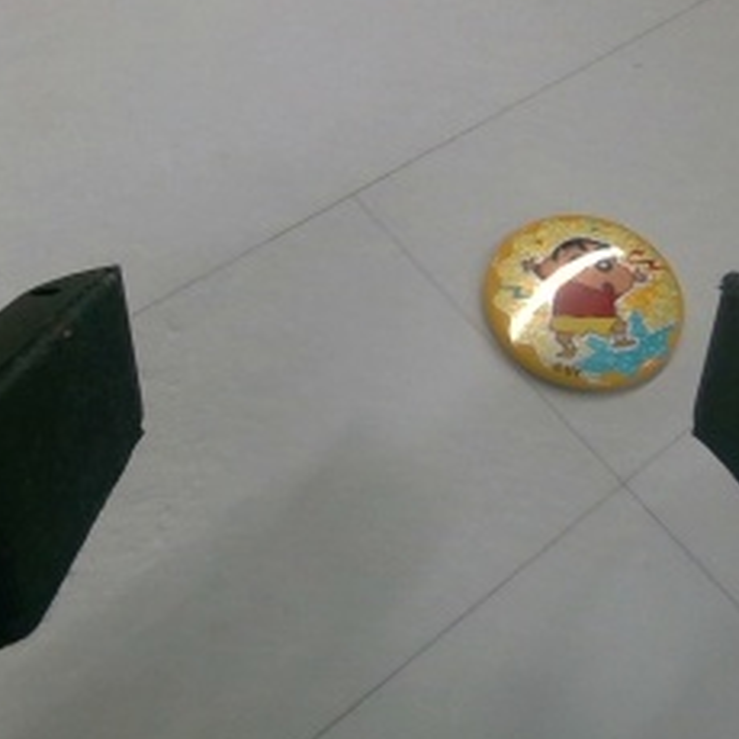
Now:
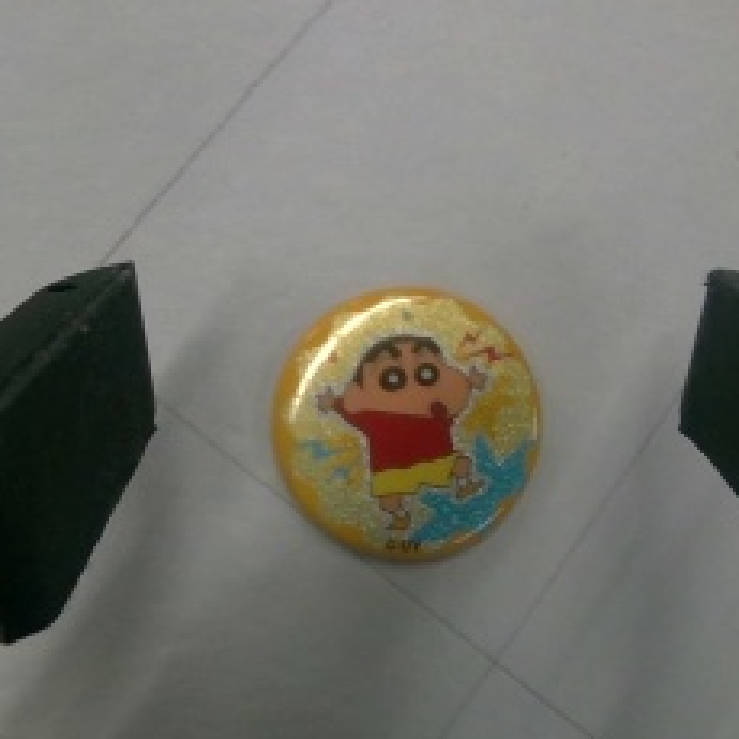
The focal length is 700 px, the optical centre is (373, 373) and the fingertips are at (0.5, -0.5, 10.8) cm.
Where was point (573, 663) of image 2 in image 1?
[690, 504]
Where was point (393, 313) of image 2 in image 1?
[584, 225]
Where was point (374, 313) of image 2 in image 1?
[570, 222]
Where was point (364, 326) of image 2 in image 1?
[562, 228]
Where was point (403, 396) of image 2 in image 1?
[585, 273]
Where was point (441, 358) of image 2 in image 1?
[615, 258]
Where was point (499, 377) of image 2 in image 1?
[655, 279]
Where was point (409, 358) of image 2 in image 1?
[592, 253]
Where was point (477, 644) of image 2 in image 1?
[609, 465]
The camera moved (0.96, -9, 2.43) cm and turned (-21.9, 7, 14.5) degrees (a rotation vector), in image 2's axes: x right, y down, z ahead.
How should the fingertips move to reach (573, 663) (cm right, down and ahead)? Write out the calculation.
Match in image 1: (690, 504)
Lens distortion: small
With the camera's turn undone = (690, 504) rotated by (21.9, -7, -14.5) degrees = (586, 164)
Shift in y = 164 − 663 = -499 px
Pixels from centre = 164 − 373 = -209 px
Depth = (focal length × move down − pixels from centre × move ahead) ÷ shift = (700 × (-9) − (-209) × 2.43) ÷ (-499) = (-6300 − (-507.87)) ÷ (-499) = -5792.13 ÷ (-499) = 11.6 cm
Right of the camera = (x − centre x) × depth ÷ focal length = (573 − 373) × 11.6 ÷ 700 = 3.3 cm
Down from the camera = (y − centre y) × depth ÷ focal length = (663 − 373) × 11.6 ÷ 700 = 4.8 cm
Offset = (right, down, depth) − fingertips = (3.3, 4.8, 11.6) − (0.5, -0.5, 10.8) = (2.8, 5.3, 0.8) cm
Is that point where the fingertips would close? no
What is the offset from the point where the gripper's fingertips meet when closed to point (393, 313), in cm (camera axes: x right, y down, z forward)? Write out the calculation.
Match in image 1: (584, 225)
Lens distortion: small
With the camera's turn undone = (584, 225) rotated by (21.9, -7, -14.5) degrees = (436, -133)
Shift in y = -133 − 313 = -446 px
Pixels from centre = -133 − 373 = -506 px
Depth = (focal length × move down − pixels from centre × move ahead) ÷ shift = (700 × (-9) − (-506) × 2.43) ÷ (-446) = (-6300 − (-1229.58)) ÷ (-446) = -5070.42 ÷ (-446) = 11.4 cm
Right of the camera = (x − centre x) × depth ÷ focal length = (393 − 373) × 11.4 ÷ 700 = 0.3 cm
Down from the camera = (y − centre y) × depth ÷ focal length = (313 − 373) × 11.4 ÷ 700 = -1.0 cm
Offset = (right, down, depth) − fingertips = (0.3, -1.0, 11.4) − (0.5, -0.5, 10.8) = (-0.2, -0.5, 0.6) cm
Is that point where the fingertips would close? maybe
